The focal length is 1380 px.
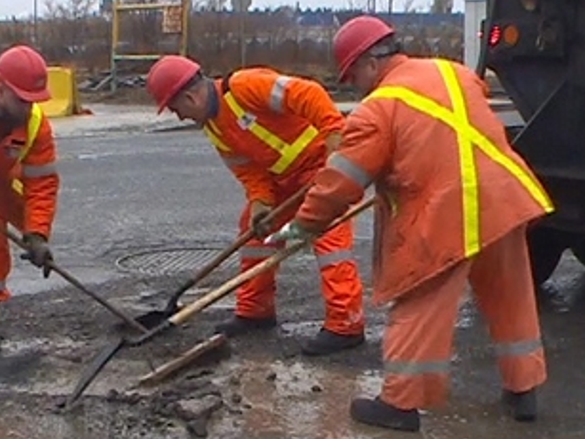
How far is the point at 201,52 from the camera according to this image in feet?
99.7

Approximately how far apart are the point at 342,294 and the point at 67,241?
315 centimetres

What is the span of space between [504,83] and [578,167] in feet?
2.17

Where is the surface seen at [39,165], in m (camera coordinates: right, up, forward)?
(-1.12, 0.24, 6.08)

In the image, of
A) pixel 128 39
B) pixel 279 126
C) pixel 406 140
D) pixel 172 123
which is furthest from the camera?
pixel 128 39

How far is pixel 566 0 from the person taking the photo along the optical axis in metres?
6.74

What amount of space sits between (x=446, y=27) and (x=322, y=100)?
28570mm

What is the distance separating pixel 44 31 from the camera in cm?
3743

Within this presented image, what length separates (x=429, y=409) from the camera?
5.22 m

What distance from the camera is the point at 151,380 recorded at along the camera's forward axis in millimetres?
5362

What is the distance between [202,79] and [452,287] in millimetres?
1838

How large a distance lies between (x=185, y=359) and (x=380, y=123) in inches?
52.8

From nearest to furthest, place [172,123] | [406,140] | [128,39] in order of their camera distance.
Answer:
[406,140] → [172,123] → [128,39]

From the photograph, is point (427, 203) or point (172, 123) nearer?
point (427, 203)

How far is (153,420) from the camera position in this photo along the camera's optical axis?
496cm

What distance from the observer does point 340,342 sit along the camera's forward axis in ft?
20.0

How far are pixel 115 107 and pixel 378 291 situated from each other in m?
19.1

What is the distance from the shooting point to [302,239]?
5309mm

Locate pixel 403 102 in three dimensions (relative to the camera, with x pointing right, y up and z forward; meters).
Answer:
(0.38, 0.40, 4.87)

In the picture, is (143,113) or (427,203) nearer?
(427,203)

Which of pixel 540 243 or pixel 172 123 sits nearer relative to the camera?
pixel 540 243

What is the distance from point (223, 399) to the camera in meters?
5.26

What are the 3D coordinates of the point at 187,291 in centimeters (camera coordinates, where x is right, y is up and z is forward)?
(-51, -35, 674)
